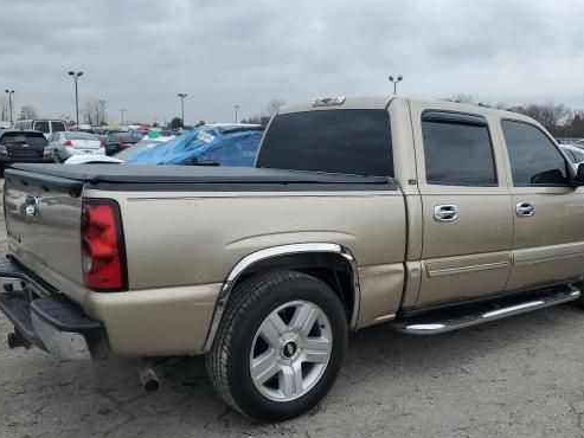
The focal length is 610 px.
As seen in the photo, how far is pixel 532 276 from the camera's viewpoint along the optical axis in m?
4.71

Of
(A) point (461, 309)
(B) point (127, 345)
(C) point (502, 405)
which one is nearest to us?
(B) point (127, 345)

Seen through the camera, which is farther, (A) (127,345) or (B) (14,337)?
(B) (14,337)

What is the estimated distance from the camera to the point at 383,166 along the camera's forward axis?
3.99 metres

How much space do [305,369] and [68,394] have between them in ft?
4.96

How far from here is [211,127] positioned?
10.6m

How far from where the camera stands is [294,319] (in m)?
3.36

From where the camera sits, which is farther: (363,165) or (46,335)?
(363,165)

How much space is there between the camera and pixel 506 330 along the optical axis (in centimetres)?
511

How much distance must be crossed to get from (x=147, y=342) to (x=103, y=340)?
20 centimetres

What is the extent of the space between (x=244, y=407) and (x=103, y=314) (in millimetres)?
928

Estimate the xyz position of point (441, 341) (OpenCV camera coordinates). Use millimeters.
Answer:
(1197, 983, 4825)

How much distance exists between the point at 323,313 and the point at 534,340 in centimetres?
234

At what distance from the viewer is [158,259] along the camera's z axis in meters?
2.86

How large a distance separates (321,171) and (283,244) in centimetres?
133

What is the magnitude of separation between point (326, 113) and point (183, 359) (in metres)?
2.08

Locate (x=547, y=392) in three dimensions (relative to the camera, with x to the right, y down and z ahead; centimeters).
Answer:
(165, 112, 386)

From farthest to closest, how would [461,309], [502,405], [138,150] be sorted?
[138,150] → [461,309] → [502,405]

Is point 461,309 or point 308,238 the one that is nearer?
point 308,238

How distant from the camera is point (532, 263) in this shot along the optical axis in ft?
15.2

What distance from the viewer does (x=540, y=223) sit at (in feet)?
15.3

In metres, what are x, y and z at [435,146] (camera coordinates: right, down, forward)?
(0.97, -0.49, 4.14)

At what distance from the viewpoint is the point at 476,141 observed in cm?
445
